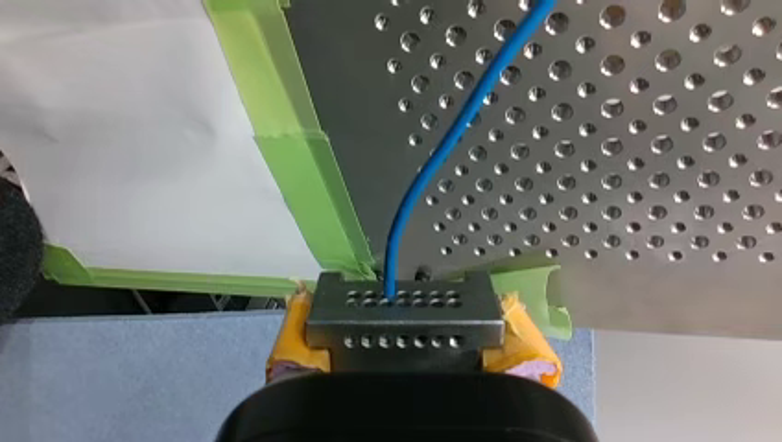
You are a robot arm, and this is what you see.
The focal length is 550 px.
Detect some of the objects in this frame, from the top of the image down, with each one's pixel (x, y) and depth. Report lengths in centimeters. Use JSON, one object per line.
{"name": "green tape", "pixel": [260, 54], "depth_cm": 26.7}
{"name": "white paper sheet", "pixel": [124, 124], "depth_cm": 33.5}
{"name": "black fuzzy object", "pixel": [21, 232], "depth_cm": 44.2}
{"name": "green tape", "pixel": [61, 266], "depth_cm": 49.2}
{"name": "green tape", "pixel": [532, 284], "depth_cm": 32.9}

